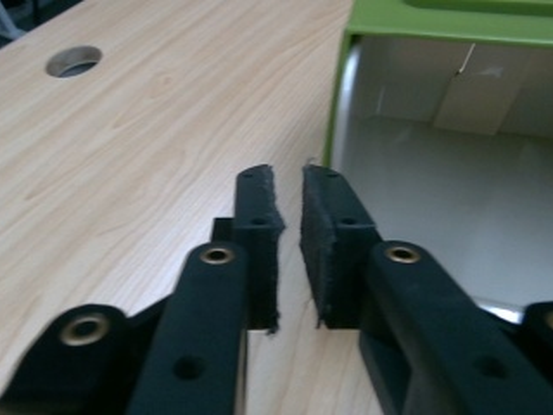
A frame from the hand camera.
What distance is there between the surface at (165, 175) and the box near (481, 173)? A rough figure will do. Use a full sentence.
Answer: distance from the surface at (165, 175) to the box near (481, 173) is roughly 186 millimetres
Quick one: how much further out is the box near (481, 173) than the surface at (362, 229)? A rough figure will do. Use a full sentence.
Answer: The range offset of the box near (481, 173) beyond the surface at (362, 229) is 129 millimetres.
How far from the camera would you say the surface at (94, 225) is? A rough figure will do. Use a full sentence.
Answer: From the lens, the surface at (94, 225) is about 215 millimetres away.
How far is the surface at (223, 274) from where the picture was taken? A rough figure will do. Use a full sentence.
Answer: Seen from the camera, the surface at (223, 274) lies at a depth of 72 millimetres.
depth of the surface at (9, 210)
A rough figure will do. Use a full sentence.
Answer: As far as I can tell, the surface at (9, 210) is 224 millimetres from the camera.
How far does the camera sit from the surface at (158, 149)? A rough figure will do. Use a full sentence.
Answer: As far as I can tell, the surface at (158, 149) is 251 millimetres from the camera.
